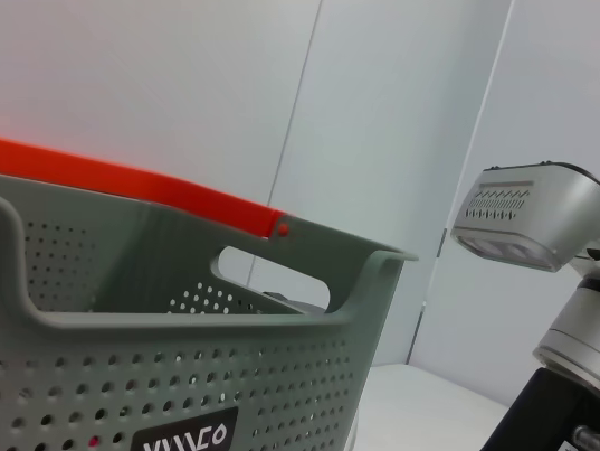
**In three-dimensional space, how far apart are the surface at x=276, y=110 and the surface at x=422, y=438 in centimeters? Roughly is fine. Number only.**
36

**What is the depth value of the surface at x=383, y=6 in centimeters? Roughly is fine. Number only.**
74

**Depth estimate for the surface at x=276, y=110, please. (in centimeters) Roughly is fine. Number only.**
65

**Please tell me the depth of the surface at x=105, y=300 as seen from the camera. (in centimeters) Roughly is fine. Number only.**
54

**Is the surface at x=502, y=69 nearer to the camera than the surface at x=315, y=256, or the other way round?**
surface at x=315, y=256

